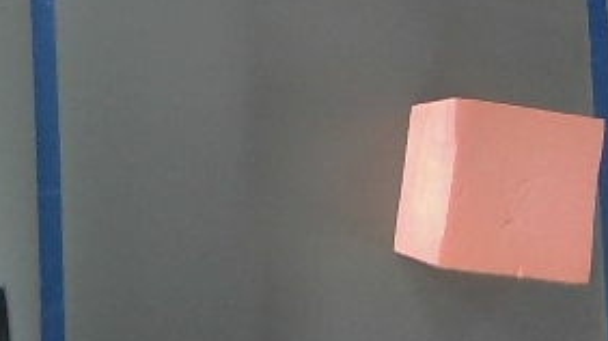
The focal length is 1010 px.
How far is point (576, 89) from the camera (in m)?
0.440
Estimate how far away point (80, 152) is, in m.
0.416
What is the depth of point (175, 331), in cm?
41.4
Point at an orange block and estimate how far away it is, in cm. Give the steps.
Location: (501, 178)
Edges: (404, 177), (595, 201)
Span in pixels = sqrt((595 - 404)^2 + (201 - 177)^2) = 193 px
Actual span ≈ 7.6 cm
Distance = focal length * actual span / span in pixels = 1010 * 7.6 / 193 = 39.8 cm
